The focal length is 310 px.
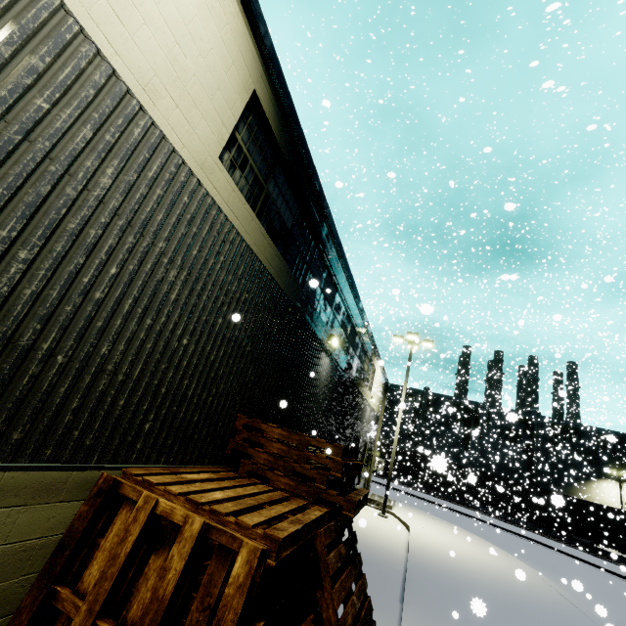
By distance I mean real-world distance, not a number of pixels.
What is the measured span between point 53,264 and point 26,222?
0.37m

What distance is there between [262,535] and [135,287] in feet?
9.16

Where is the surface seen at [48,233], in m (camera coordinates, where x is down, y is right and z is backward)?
(-0.67, -2.21, -2.61)

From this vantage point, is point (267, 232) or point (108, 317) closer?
point (108, 317)

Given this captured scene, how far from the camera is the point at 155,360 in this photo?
3785 mm

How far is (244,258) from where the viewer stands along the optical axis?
5.16 m

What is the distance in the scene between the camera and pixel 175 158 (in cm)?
368

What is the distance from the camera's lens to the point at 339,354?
36.6ft

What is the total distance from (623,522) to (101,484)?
149 feet

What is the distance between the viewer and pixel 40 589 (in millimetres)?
2771

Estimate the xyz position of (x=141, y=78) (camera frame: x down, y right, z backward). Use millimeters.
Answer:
(-2372, -1739, -3170)

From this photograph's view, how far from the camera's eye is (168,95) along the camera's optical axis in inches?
137

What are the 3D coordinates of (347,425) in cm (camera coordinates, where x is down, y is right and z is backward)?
(497, 153, -1377)

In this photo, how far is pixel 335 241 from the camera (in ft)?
29.1

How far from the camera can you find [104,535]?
10.7 ft

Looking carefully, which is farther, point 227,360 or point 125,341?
point 227,360

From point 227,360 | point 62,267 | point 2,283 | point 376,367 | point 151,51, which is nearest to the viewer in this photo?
point 2,283

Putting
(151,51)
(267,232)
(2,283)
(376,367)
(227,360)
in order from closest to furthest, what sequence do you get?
1. (2,283)
2. (151,51)
3. (227,360)
4. (267,232)
5. (376,367)

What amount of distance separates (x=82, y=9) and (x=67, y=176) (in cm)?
139

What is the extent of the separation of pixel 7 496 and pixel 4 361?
1.15 m

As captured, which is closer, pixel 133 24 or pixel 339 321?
pixel 133 24

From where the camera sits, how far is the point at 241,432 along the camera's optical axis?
5.44 meters

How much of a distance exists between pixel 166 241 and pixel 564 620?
13.0m
